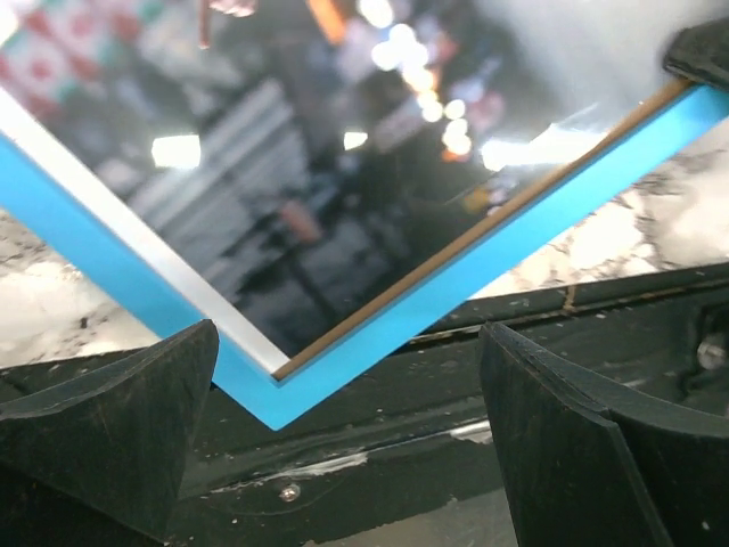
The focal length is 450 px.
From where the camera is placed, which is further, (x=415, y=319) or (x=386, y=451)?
(x=386, y=451)

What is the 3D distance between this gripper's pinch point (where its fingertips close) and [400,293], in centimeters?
7.1

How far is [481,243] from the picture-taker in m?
0.208

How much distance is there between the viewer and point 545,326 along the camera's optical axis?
0.298 metres

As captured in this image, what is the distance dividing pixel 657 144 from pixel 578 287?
119 mm

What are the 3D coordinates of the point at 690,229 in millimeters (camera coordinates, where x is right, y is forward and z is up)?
(230, 313, 35)

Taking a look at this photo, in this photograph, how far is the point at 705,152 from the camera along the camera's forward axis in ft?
0.975

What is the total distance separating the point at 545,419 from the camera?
9.4 cm

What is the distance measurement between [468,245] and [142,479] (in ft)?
0.530

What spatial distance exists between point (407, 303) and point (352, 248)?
0.120ft

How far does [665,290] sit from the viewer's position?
1.072ft

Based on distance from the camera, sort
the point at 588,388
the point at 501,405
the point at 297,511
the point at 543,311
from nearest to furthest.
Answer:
1. the point at 588,388
2. the point at 501,405
3. the point at 297,511
4. the point at 543,311

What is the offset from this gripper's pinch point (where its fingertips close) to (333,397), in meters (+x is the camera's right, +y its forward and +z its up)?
(-0.014, 0.111, -0.050)

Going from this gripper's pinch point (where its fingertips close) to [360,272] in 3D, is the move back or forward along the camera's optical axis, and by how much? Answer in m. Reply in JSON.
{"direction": "forward", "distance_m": 0.062}

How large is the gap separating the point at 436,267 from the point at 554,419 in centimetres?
12.8

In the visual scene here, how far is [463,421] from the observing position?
29.5 centimetres

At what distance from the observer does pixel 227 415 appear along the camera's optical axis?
24.2 cm

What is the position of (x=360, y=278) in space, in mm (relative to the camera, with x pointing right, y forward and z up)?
(-3, 212, 0)

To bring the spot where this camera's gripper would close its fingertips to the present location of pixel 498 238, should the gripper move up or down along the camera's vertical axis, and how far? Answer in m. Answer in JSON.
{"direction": "up", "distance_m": 0.037}

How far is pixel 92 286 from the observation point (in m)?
0.202

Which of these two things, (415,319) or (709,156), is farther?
(709,156)

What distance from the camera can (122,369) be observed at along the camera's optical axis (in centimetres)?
9.9

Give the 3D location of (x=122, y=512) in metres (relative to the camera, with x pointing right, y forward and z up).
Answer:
(-0.050, 0.091, -0.048)

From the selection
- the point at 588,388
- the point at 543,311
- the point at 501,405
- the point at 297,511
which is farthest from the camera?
the point at 543,311

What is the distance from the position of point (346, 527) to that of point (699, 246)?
0.317 metres

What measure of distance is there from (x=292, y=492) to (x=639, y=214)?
28.4cm
